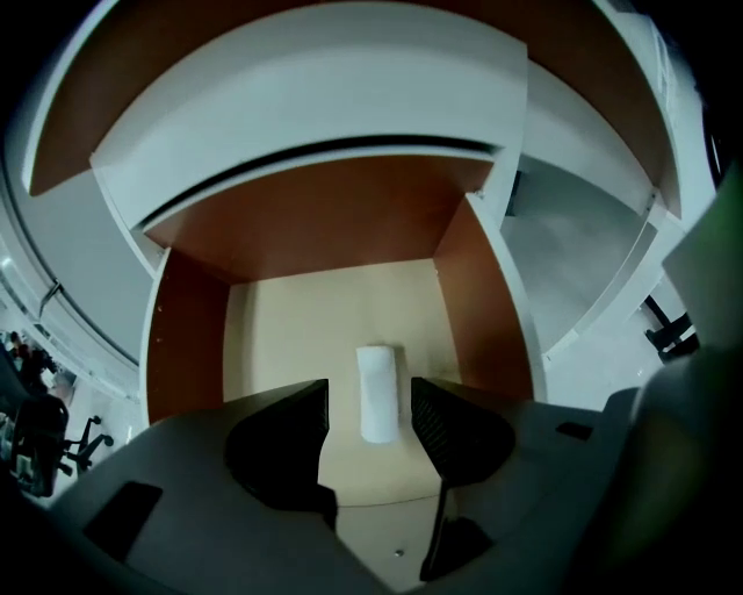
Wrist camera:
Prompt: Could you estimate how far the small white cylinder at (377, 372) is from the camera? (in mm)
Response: The camera is 151 millimeters from the small white cylinder at (377, 372).

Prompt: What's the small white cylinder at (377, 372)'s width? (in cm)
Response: Around 3 centimeters, I'd say.

